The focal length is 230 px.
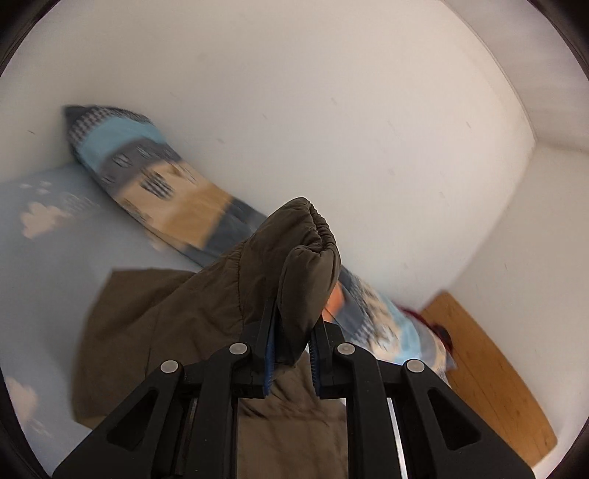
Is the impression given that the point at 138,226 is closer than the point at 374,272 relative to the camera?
Yes

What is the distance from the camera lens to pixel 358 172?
3.273 feet

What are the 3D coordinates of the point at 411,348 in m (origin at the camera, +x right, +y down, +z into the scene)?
(0.470, 0.402, 0.750)

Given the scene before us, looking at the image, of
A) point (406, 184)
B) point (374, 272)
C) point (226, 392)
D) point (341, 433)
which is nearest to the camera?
point (226, 392)

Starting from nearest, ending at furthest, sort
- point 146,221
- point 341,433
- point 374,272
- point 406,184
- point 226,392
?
point 226,392
point 341,433
point 146,221
point 406,184
point 374,272

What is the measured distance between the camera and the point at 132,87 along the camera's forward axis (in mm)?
553

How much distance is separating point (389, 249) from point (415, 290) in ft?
1.28

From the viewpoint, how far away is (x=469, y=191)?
1060mm

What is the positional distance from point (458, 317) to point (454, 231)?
529mm

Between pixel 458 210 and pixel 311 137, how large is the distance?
97.6 cm

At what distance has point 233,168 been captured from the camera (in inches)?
37.66

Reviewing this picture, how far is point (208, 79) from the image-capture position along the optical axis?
0.78 metres

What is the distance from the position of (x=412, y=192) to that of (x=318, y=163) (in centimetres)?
52.2

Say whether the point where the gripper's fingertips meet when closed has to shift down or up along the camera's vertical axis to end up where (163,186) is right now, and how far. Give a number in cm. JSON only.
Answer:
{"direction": "up", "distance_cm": 19.8}

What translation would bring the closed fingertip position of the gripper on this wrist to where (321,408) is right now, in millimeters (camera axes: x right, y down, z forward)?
(59, 295, 245)

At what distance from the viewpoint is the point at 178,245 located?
561 millimetres

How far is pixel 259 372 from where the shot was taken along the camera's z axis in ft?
0.23

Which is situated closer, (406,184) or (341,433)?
(341,433)

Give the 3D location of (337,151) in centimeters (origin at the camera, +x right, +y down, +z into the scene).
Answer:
(19.8, -43.2, 95.4)

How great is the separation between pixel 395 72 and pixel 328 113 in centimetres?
44.7

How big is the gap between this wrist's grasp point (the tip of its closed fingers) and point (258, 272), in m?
0.03

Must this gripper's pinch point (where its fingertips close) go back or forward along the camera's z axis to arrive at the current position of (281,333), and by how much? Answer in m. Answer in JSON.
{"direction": "back", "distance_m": 0.026}

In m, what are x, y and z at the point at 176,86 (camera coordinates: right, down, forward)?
(-0.549, -0.754, 0.769)

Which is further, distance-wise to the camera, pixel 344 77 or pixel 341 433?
pixel 344 77

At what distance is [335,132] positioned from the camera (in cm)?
91.9

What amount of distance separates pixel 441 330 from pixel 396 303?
0.38 meters

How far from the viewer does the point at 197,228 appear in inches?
22.45
